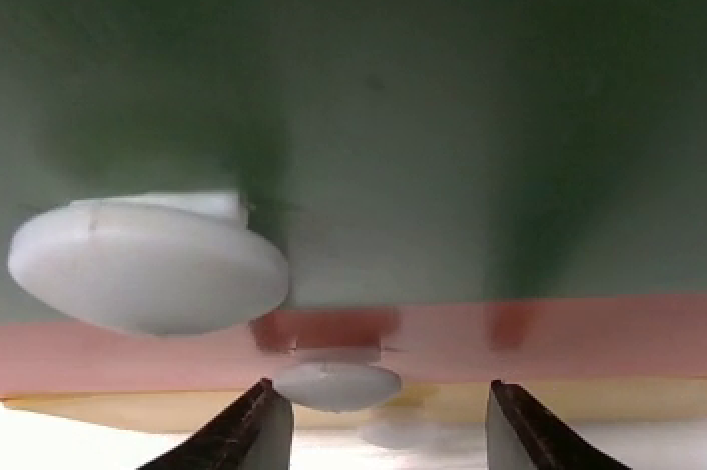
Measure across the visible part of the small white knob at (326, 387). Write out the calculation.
Physical span ≈ 2.2 cm
Edge pixels: (275, 387), (401, 387)
Span in pixels = 401 − 275 = 126 px
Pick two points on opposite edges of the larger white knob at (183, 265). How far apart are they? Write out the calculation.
Physical span ≈ 2.2 cm
Edge pixels: (9, 265), (287, 265)
Span in pixels = 287 − 9 = 278 px
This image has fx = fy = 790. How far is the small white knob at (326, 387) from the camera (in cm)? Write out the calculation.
Depth = focal length × physical span ÷ span in pixels = 790 × 2.2 ÷ 126 = 13.8 cm
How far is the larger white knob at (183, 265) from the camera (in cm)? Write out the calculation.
Depth = focal length × physical span ÷ span in pixels = 790 × 2.2 ÷ 278 = 6.3 cm
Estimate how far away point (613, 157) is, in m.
0.07
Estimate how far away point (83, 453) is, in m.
0.25
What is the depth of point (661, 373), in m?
0.15
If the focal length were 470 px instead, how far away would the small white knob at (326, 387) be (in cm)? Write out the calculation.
Depth = focal length × physical span ÷ span in pixels = 470 × 2.2 ÷ 126 = 8.2 cm
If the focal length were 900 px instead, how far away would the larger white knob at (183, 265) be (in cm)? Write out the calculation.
Depth = focal length × physical span ÷ span in pixels = 900 × 2.2 ÷ 278 = 7.1 cm
